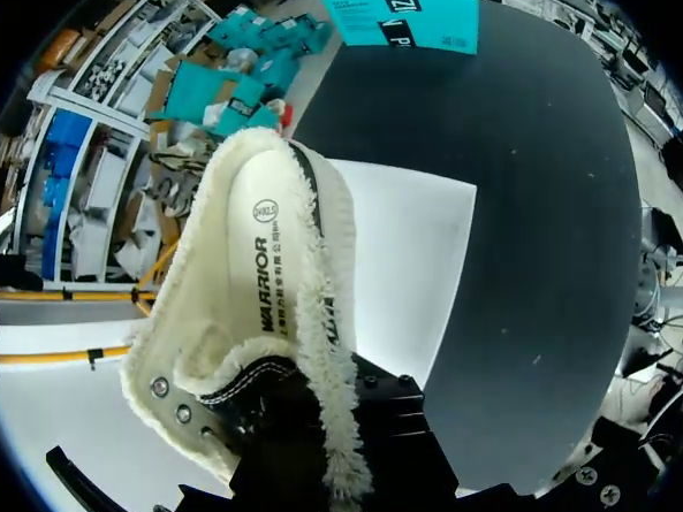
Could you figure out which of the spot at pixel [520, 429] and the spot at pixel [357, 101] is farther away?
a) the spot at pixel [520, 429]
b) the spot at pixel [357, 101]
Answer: b
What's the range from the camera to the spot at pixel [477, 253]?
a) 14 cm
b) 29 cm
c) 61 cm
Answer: b
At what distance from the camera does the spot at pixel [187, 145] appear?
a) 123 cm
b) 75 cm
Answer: a
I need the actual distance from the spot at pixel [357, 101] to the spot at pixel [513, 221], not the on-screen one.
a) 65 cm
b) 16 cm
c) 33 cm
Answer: c
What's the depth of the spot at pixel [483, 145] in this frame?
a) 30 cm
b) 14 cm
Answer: a
